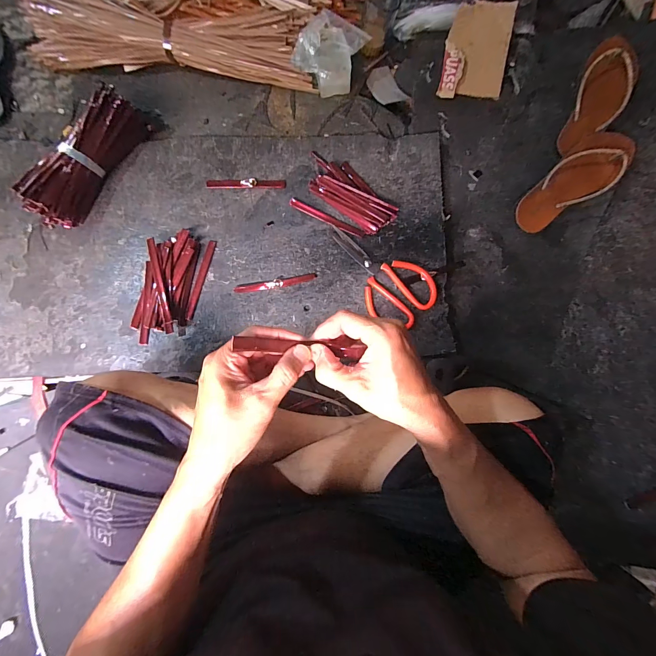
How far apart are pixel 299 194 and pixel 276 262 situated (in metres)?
0.131

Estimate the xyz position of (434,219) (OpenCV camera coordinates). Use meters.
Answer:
(0.190, -0.192, 0.562)

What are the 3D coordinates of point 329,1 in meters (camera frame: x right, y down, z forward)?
(0.004, -0.654, 0.632)

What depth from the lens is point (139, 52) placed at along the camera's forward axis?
1.994 ft

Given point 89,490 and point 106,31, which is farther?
point 106,31

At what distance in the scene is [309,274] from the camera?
1.858 feet

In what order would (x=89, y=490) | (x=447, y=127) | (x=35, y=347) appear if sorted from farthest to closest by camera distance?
(x=447, y=127) → (x=35, y=347) → (x=89, y=490)

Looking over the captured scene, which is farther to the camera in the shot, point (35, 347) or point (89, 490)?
point (35, 347)

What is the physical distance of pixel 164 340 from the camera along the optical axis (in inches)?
21.45

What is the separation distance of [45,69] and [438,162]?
0.789 meters

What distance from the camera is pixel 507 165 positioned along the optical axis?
0.601 metres

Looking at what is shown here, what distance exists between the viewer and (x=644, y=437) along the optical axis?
552mm

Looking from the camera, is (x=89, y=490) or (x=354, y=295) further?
(x=354, y=295)

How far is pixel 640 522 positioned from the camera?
21.03 inches

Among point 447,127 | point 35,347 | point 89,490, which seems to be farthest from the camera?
point 447,127

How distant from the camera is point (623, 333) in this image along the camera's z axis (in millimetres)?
560

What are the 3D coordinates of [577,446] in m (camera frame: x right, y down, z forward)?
(0.442, 0.210, 0.559)

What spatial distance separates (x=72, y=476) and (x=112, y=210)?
452 millimetres

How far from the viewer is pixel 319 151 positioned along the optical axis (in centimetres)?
57.7

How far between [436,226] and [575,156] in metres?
0.262

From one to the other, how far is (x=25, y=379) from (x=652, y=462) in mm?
1121

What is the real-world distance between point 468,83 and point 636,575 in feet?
2.999

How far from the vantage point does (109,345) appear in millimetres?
546
